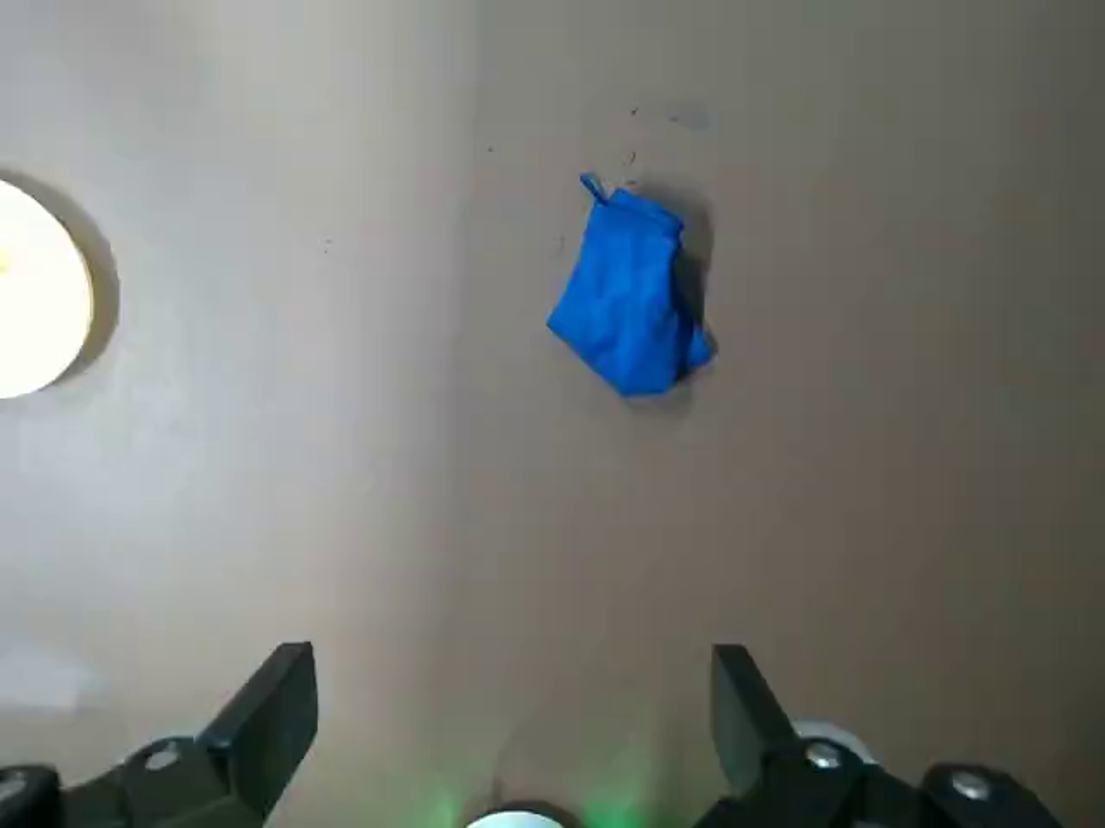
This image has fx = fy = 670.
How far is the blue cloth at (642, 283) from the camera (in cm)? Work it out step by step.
Actual size ≈ 15.2 cm
Edge pixels: (616, 389), (661, 207)
Apparent size = √((661 - 616)² + (389 - 207)²) = 187 px
Distance = focal length × actual size / apparent size = 670 × 15.2 / 187 = 54.5 cm
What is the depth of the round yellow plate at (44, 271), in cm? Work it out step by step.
Actual size ≈ 14.7 cm
Edge pixels: (46, 211), (46, 385)
Apparent size = 385 - 211 = 174 px
Distance = focal length × actual size / apparent size = 670 × 14.7 / 174 = 56.6 cm
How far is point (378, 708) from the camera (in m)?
0.656
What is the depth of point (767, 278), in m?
0.575
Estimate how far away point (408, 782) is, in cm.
67.4
